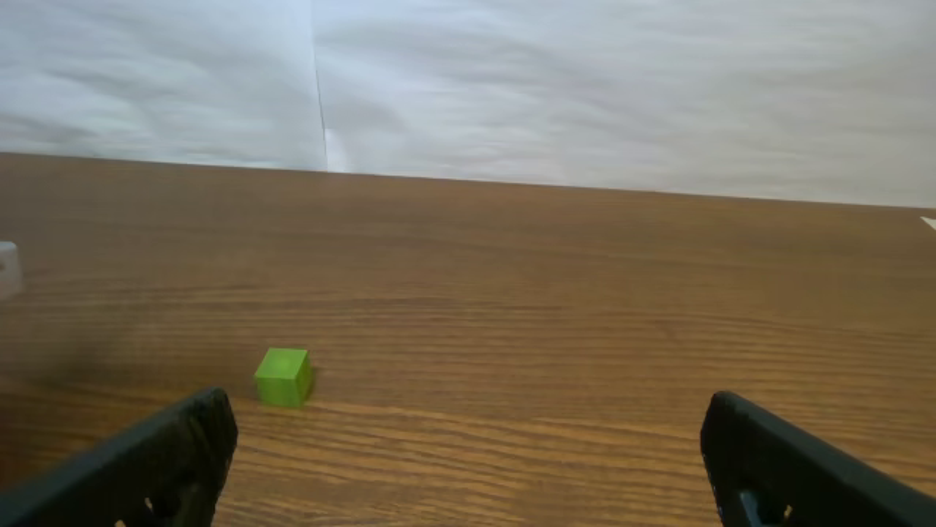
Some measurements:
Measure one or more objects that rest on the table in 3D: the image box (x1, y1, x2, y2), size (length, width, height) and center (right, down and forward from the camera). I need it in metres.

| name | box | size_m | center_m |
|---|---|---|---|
| green cube | [254, 348, 313, 407] | [0.029, 0.026, 0.027] | [-0.120, 0.077, 0.316] |

